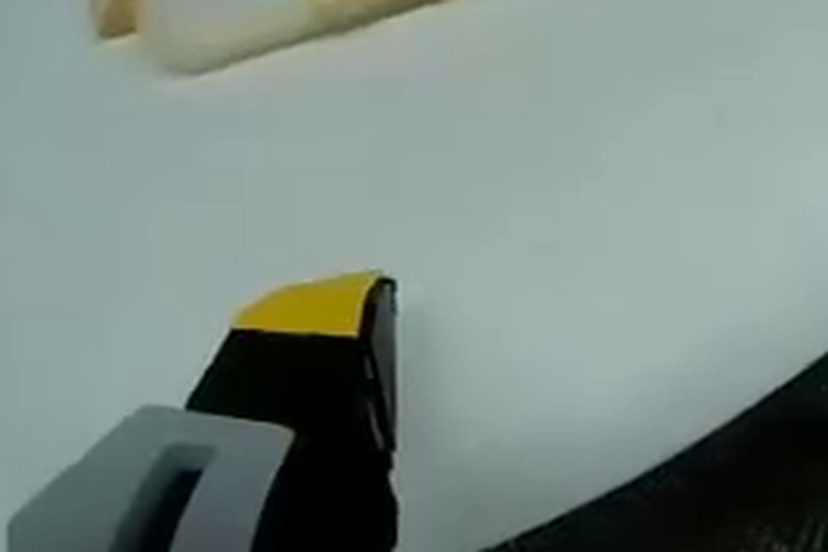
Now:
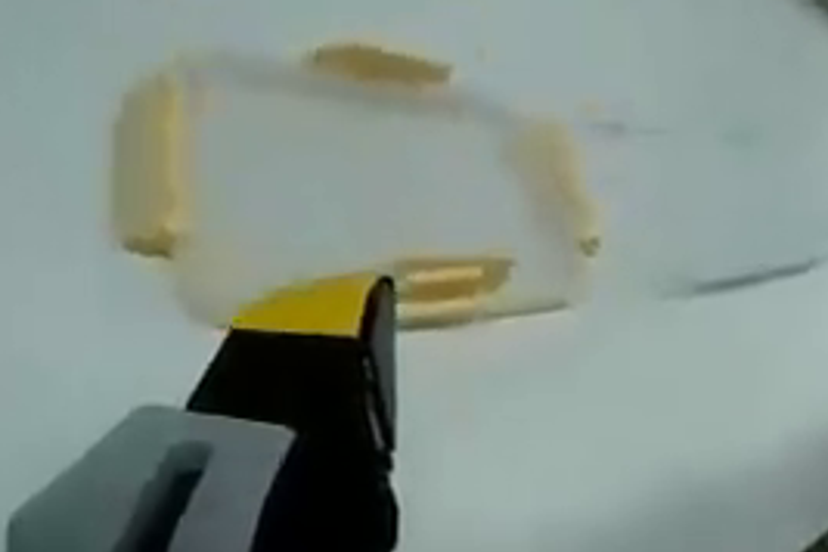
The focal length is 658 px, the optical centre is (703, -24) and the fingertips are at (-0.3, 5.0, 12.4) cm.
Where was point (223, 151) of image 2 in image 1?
out of view
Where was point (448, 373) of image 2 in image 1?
[458, 40]
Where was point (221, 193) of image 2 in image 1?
out of view
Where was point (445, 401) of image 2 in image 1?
[450, 77]
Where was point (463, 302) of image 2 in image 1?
out of view
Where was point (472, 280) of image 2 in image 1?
out of view
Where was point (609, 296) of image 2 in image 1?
out of view
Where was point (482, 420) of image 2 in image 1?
[510, 83]
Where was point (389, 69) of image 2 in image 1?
out of view
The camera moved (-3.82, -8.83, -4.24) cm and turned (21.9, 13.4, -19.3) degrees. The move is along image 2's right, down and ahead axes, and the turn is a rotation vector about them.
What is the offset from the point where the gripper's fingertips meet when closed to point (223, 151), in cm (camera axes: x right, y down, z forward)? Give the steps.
Match in image 1: out of view, so can't triangulate
Estimated depth ~ 18.2 cm
Right of the camera ~ -17.1 cm
Down from the camera ~ 6.2 cm
Offset = (right, down, depth) - fingertips = (-17.1, 6.2, 18.2) - (-0.3, 5.0, 12.4) = (-16.8, 1.2, 5.8) cm
Between the fingers? no
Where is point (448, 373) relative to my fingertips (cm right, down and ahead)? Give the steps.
Match in image 1: (458, 40)
Lens distortion: too large to triangulate
Estimated depth ~ 18.5 cm
Right of the camera ~ -8.9 cm
Down from the camera ~ 13.8 cm
Offset = (right, down, depth) - fingertips = (-8.9, 13.8, 18.5) - (-0.3, 5.0, 12.4) = (-8.6, 8.8, 6.1) cm
Between the fingers? no
